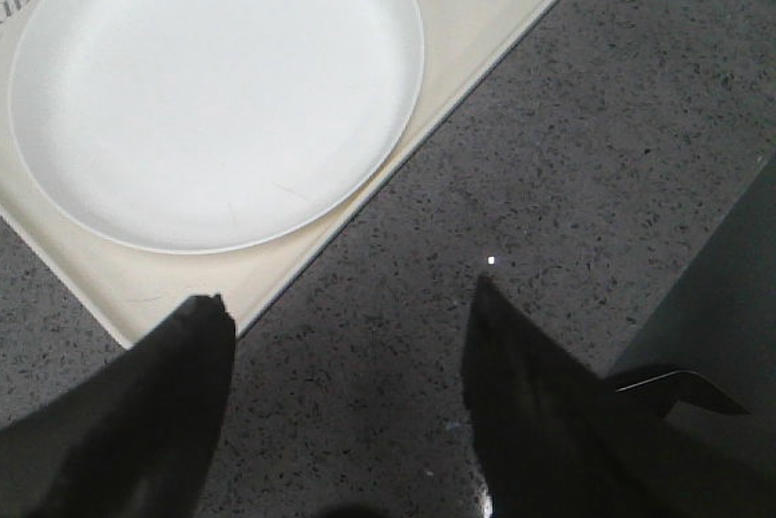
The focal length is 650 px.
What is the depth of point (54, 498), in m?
0.06
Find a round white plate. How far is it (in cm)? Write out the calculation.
Pixel: (218, 70)
Edge pixels: (11, 77), (420, 77)
Size in pixels = 420 − 11 = 409 px
True size ≈ 18.1 cm
Depth = focal length × true size / size in pixels = 650 × 18.1 / 409 = 28.8 cm
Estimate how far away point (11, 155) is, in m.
0.30
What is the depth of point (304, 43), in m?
0.31
